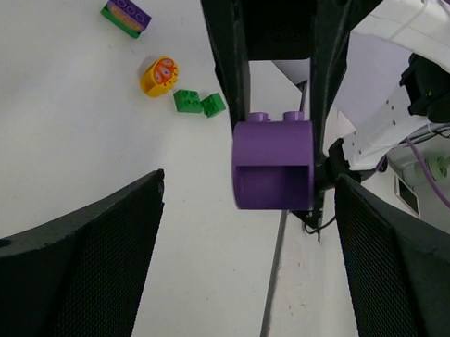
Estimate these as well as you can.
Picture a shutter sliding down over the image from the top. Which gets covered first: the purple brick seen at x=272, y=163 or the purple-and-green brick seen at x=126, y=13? the purple-and-green brick
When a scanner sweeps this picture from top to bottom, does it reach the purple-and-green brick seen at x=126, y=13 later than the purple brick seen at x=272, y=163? no
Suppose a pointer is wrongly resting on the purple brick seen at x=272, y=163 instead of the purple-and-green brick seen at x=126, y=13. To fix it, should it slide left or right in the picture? left
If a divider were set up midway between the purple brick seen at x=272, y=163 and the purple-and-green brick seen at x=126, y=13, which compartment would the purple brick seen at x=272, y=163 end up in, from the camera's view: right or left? right
